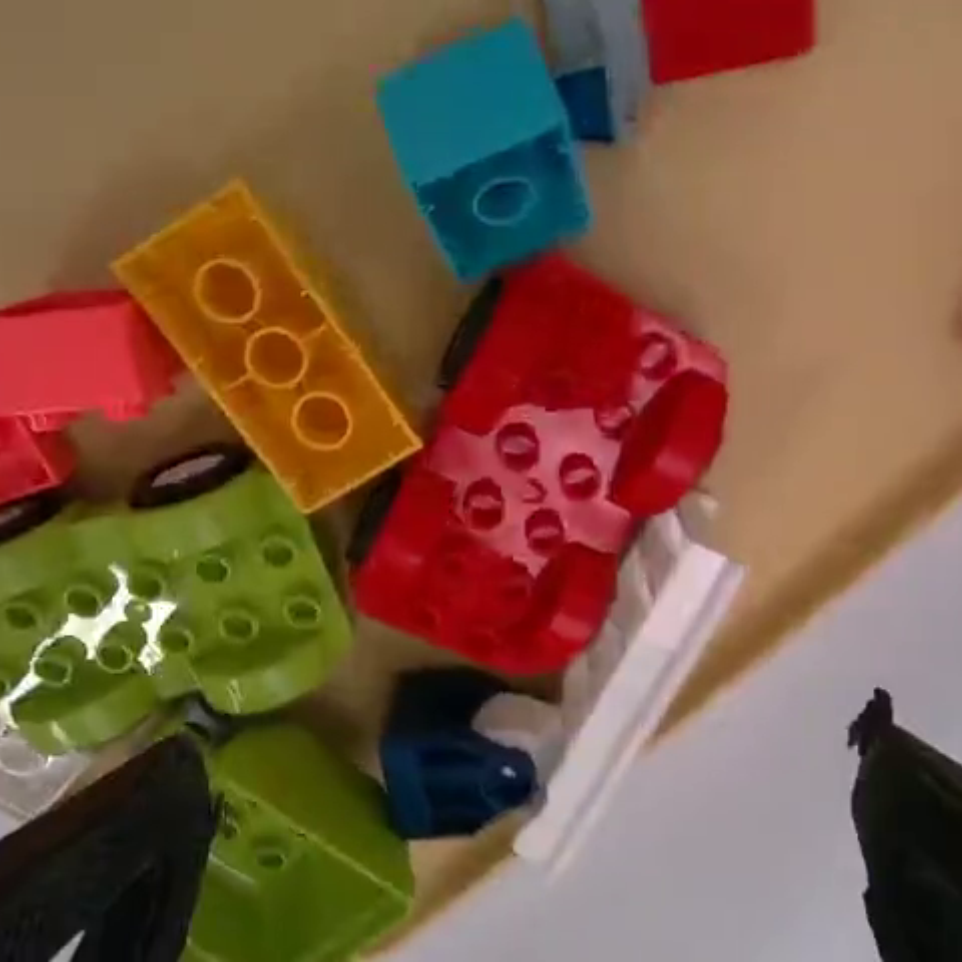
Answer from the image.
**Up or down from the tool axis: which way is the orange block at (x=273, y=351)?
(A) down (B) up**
(B) up

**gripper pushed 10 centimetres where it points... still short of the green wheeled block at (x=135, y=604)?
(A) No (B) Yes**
(A) No

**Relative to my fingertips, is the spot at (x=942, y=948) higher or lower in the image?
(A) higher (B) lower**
(B) lower

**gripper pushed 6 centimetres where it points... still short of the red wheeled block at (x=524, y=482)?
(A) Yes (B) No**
(A) Yes

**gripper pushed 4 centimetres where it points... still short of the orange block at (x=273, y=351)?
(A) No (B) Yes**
(B) Yes

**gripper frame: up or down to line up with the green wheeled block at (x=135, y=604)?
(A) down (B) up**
(A) down

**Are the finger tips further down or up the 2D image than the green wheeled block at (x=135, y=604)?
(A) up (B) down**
(B) down

